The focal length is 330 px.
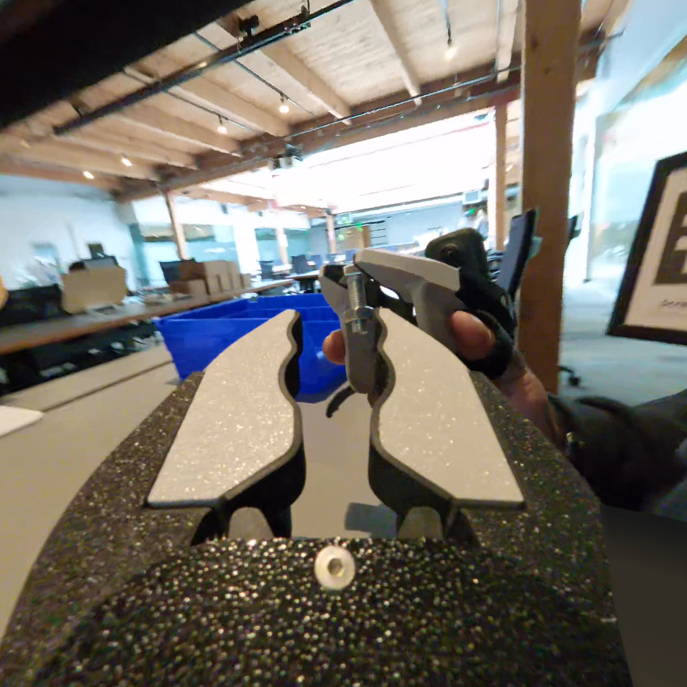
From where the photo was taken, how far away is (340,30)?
3759 mm

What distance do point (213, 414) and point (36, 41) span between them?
4.015 metres

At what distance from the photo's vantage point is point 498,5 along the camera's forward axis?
3735mm

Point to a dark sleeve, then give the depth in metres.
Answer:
[650, 439], 0.224 metres

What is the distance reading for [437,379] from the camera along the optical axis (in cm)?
9.4

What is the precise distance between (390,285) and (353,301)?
0.020 m

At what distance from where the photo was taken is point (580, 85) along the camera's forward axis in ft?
15.267

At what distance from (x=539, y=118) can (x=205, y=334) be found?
1.598 meters

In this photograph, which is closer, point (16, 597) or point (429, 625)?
point (429, 625)

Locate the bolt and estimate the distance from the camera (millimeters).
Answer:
[355, 289], 148 millimeters

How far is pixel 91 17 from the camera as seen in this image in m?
2.221

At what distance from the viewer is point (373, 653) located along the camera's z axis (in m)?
0.042

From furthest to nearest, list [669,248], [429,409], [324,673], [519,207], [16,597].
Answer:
[519,207]
[669,248]
[16,597]
[429,409]
[324,673]

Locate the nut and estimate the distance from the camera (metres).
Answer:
(356, 314), 0.145 metres

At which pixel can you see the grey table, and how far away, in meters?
(27, 483), 0.300 meters

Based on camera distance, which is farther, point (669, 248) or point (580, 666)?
point (669, 248)

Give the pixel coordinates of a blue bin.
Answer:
[234, 333]

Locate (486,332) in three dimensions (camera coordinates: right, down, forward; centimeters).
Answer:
(6.6, -0.5, 15.5)

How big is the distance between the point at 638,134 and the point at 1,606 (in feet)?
19.162

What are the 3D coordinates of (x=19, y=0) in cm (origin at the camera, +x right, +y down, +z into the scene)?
(-225.7, -238.8, 227.3)

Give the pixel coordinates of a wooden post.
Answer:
[547, 160]

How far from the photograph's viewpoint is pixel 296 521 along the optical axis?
0.733 ft

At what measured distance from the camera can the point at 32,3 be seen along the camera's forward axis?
2.302 meters
